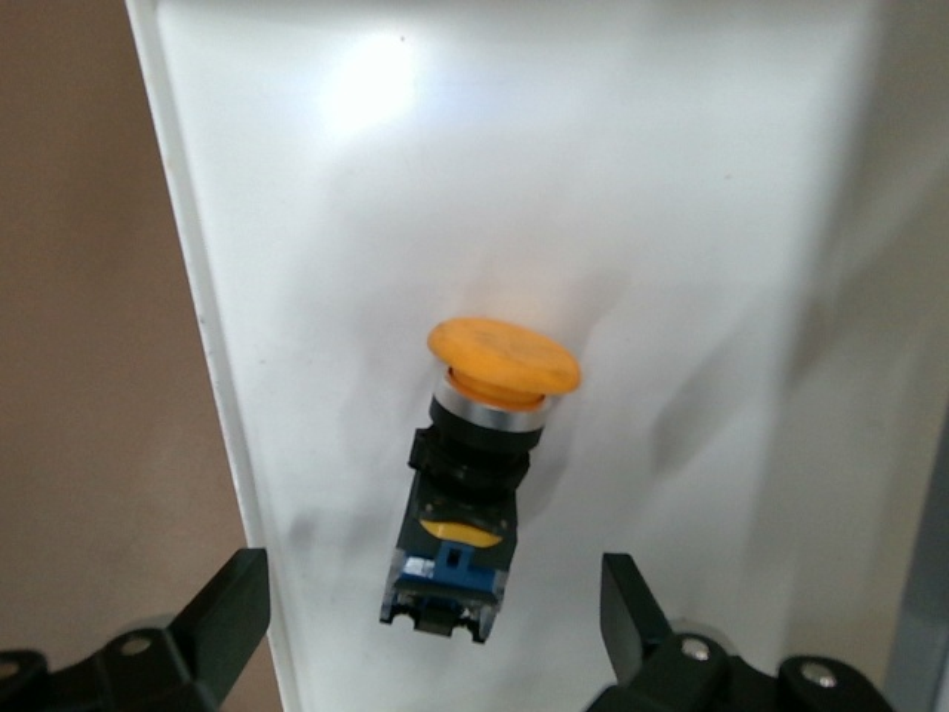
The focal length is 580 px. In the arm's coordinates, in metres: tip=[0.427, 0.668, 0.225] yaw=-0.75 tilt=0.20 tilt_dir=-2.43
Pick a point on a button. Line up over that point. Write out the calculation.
Button: at (475, 462)
Spot straight below the gripper: (440, 567)
Offset right in the image ≈ 0.010 m
Offset up in the image ≈ 0.036 m
Image right, in the arm's axes = (cos(yaw), sin(yaw)) = (cos(-0.75), sin(-0.75)) = (0.732, -0.682)
Image up, in the arm's axes = (-sin(yaw), cos(yaw)) = (0.682, 0.732)
Move = offset right × image right + offset up × image up = 0.010 × (0.732, -0.682) + 0.036 × (0.682, 0.732) = (0.032, 0.020) m
New position = tip + move = (0.427, 0.668) + (0.032, 0.020) = (0.459, 0.688) m
Distance to move = √(0.032² + 0.020²) = 0.038 m
Lined up already (within 0.02 m)? 0.038 ≥ 0.02, so no
